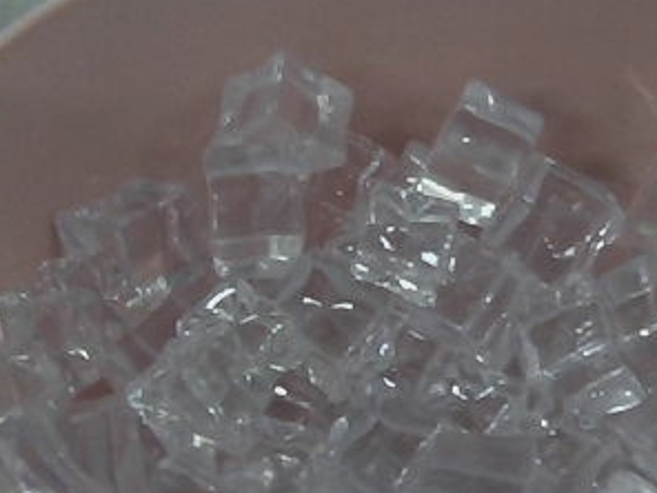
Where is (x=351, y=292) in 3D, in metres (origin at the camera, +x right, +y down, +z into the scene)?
(0.005, 0.009, 0.207)

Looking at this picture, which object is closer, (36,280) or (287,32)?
(36,280)

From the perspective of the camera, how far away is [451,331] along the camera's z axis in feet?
0.66

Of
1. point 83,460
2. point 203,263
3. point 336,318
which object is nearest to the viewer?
point 83,460

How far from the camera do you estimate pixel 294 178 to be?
0.745ft

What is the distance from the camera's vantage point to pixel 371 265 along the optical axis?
0.21 metres

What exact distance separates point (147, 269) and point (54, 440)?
56 mm

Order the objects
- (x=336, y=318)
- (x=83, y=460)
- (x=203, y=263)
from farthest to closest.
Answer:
(x=203, y=263)
(x=336, y=318)
(x=83, y=460)

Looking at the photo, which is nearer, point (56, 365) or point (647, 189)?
point (56, 365)

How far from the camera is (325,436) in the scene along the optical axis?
7.60 inches

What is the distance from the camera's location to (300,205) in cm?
22.7

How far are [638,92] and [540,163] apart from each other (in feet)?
0.10

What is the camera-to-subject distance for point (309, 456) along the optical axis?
0.620ft

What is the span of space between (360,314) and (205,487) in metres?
0.05

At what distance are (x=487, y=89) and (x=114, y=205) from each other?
8.5 cm

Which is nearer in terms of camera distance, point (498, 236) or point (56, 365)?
point (56, 365)

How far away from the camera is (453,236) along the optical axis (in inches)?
8.34

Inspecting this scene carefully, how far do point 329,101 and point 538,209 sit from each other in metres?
0.05

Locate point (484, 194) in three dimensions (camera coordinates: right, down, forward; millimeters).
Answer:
(34, -11, 221)

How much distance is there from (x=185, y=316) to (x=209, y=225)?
0.02 meters

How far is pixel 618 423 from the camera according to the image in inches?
7.16

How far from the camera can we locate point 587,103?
23.6 cm

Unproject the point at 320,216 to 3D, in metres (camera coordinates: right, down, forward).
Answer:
(-0.002, -0.007, 0.229)
